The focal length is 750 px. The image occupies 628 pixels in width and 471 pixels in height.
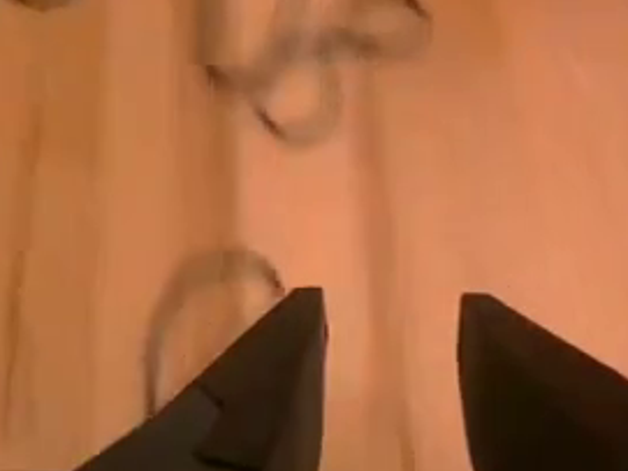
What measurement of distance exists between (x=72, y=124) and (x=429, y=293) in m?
0.13

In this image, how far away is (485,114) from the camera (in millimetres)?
245

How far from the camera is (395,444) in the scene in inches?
8.50

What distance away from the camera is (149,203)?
0.793 feet

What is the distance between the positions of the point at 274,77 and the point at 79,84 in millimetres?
67

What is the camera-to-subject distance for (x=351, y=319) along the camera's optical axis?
22.7cm

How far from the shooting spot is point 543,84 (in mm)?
248

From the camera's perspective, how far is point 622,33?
25.2cm

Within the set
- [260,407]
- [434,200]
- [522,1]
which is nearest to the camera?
[260,407]

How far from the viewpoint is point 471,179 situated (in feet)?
0.78

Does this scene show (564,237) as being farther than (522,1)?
No

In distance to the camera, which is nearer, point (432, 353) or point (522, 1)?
point (432, 353)

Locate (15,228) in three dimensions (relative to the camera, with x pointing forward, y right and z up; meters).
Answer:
(0.241, -0.095, 0.002)

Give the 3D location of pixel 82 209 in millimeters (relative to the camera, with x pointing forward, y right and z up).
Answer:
(242, -74, 8)

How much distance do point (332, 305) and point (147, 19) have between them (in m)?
0.12

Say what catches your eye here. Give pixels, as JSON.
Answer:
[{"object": "band", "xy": [195, 321]}]

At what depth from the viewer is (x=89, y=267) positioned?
0.775 ft

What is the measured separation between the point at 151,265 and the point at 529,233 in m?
0.12
